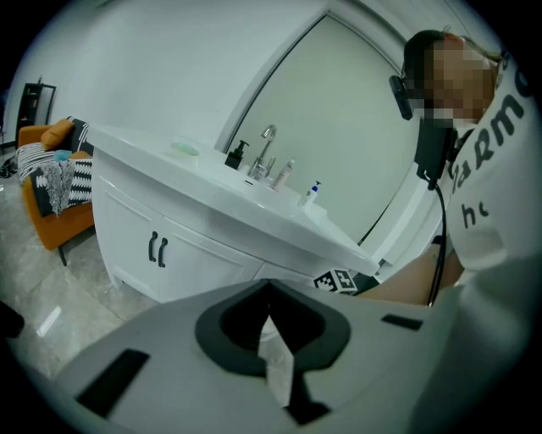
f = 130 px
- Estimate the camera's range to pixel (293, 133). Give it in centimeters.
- 74.2 cm
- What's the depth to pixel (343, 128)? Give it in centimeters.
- 73.3 cm
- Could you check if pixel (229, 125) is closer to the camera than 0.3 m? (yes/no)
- No
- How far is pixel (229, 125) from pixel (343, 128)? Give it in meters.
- 0.775 m
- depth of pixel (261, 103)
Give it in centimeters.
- 65.1 cm
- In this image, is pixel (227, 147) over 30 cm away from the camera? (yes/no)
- Yes
